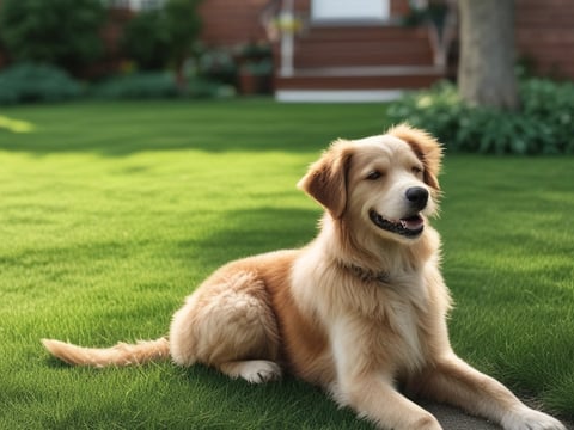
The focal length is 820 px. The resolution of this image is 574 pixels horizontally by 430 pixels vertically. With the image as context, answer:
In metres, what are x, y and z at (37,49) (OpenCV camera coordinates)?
(-6.84, -4.54, 22.41)

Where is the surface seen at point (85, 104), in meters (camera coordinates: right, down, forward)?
(-4.87, -2.67, 19.76)

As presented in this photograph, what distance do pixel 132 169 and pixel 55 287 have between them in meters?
4.86

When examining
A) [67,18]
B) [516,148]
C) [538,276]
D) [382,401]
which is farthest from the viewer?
[67,18]

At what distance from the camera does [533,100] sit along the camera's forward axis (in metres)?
11.3

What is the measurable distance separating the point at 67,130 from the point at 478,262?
9817 millimetres

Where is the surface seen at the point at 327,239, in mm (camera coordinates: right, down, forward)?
(182, 112, 3758)

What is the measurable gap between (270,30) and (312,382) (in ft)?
57.9

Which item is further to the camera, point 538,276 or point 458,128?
point 458,128

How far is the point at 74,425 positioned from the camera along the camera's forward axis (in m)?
3.26

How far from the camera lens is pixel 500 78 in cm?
1122

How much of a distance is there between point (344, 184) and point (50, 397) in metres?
1.57

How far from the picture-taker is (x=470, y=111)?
11.1 meters

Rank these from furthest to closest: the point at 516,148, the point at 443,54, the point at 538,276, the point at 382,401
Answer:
1. the point at 443,54
2. the point at 516,148
3. the point at 538,276
4. the point at 382,401

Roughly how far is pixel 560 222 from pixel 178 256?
3137mm

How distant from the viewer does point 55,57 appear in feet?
74.7

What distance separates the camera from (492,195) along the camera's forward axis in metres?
8.09

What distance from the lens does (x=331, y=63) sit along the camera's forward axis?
2018 cm

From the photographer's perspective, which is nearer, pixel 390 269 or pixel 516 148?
pixel 390 269

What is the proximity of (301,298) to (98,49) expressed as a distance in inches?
798

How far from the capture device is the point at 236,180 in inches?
354

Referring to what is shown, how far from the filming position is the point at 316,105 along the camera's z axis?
17.1m
